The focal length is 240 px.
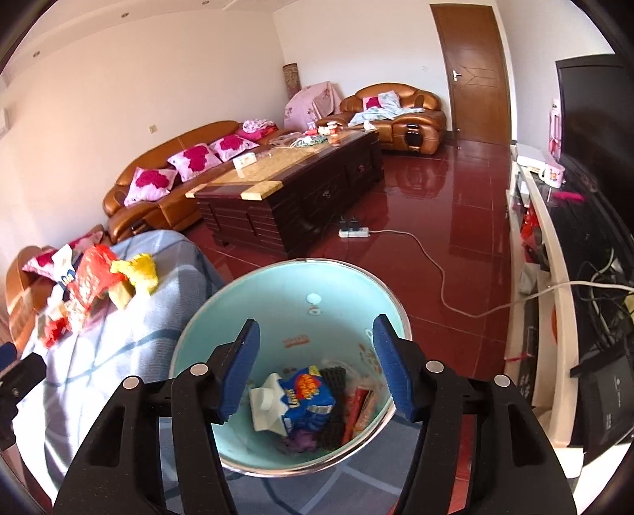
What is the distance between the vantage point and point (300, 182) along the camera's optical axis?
1160mm

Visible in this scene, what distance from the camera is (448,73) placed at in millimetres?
2203

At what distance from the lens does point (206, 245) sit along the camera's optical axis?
1.668 m

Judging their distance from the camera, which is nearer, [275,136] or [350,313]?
[350,313]

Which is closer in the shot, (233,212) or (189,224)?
(233,212)

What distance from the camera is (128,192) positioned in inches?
72.75

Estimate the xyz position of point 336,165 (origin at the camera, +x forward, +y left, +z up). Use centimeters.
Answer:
(137.2, -13.6, 55.7)

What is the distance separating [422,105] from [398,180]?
4.486 ft

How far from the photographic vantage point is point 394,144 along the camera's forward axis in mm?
2306

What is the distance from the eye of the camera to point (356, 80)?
294.9 cm

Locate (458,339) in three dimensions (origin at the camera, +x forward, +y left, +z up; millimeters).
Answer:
(724, -510, -280)

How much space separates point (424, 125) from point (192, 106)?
2.783 metres

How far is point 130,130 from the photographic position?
1.925 meters

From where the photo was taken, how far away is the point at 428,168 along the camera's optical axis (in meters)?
1.981

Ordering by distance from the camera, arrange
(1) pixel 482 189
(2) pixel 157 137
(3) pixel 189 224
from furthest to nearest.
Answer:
(2) pixel 157 137 → (3) pixel 189 224 → (1) pixel 482 189

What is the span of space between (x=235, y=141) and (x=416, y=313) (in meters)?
2.506

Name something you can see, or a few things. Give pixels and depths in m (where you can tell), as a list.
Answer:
- light blue bin (285, 300): 0.302 m
- red carton (358, 408): 0.275 m
- dark coffee table (293, 185): 1.127 m
- power strip (354, 233): 1.334 m
- white TV stand (550, 246)

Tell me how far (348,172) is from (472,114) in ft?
8.625
